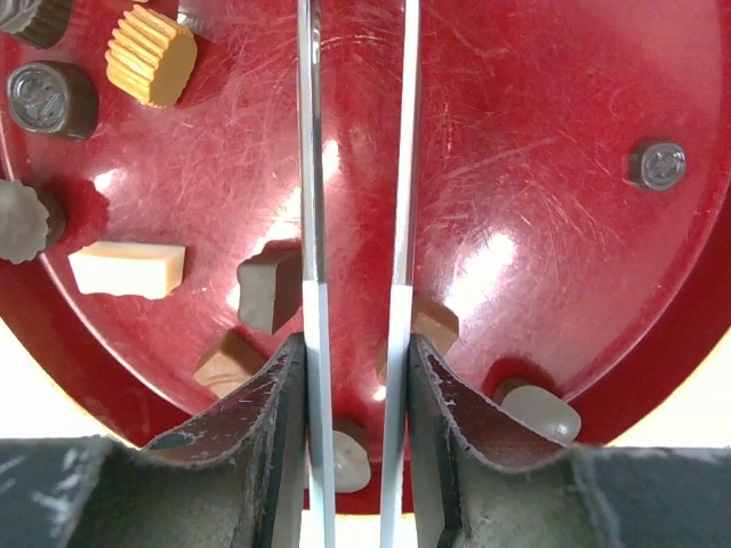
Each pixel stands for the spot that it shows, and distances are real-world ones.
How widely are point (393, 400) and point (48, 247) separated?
14.6cm

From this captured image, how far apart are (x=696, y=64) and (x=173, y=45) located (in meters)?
0.181

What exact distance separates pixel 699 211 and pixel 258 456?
19.2 cm

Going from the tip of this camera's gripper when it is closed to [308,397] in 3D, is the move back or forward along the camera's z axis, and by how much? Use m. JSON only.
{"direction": "back", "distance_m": 0.034}

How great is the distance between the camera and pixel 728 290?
0.176 metres

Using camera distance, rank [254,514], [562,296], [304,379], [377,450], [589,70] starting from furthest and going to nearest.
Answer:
[377,450]
[562,296]
[589,70]
[304,379]
[254,514]

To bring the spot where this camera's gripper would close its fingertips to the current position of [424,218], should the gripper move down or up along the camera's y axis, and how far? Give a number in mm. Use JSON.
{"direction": "up", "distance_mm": 43}

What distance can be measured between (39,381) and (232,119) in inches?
5.91

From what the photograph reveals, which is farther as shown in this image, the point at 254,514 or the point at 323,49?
the point at 323,49

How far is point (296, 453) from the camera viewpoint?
0.325ft

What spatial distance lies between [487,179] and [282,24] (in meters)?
0.093

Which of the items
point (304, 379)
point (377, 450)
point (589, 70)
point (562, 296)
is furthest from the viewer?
point (377, 450)

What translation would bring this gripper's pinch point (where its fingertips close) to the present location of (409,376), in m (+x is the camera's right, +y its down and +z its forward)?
(0.012, 0.004, -0.025)

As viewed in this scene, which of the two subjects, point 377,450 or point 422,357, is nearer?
point 422,357

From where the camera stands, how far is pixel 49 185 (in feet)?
0.645

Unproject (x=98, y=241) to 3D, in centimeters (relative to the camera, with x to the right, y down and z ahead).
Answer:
(-10.5, -1.3, 19.6)

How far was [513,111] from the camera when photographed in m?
0.180

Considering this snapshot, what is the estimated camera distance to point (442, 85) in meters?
0.179

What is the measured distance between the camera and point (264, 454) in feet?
0.232

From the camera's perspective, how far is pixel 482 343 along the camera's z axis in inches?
8.03

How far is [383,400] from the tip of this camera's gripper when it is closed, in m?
0.073

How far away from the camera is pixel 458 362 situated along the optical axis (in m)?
0.207

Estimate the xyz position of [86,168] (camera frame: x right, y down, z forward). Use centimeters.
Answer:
(-10.9, -4.1, 19.4)

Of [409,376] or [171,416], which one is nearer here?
[409,376]

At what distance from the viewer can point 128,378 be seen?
0.698ft

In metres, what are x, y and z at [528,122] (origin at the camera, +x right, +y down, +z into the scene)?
(0.060, -0.056, 0.181)

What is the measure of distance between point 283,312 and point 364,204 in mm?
51
